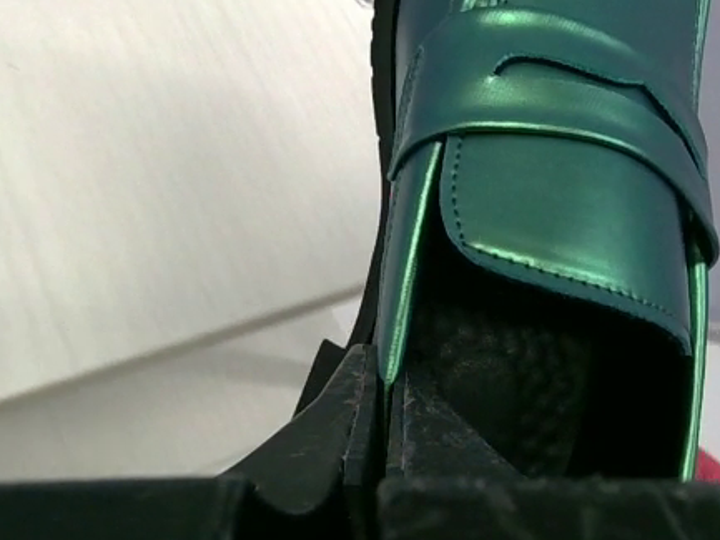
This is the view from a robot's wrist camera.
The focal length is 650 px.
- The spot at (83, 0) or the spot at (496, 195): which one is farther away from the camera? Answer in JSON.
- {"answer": "spot at (83, 0)"}
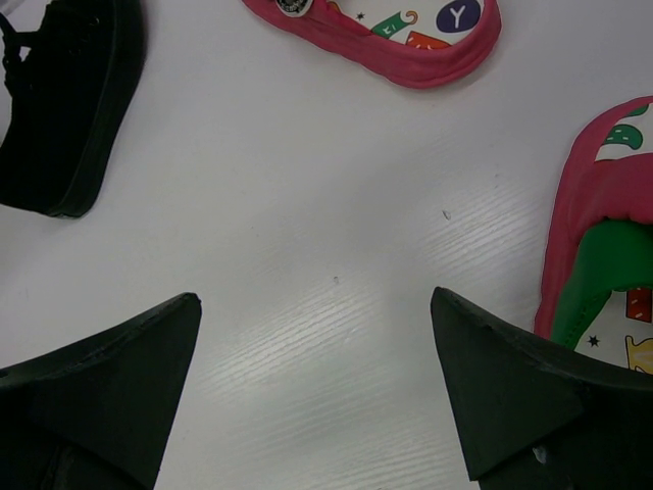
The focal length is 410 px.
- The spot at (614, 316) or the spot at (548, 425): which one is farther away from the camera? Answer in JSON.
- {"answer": "spot at (614, 316)"}
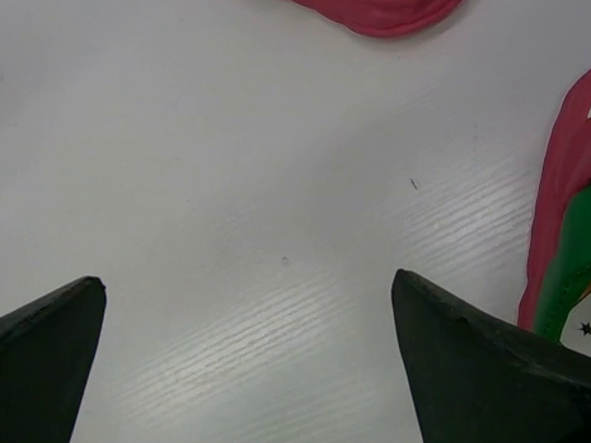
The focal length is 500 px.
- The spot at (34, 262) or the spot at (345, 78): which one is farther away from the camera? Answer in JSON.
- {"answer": "spot at (34, 262)"}
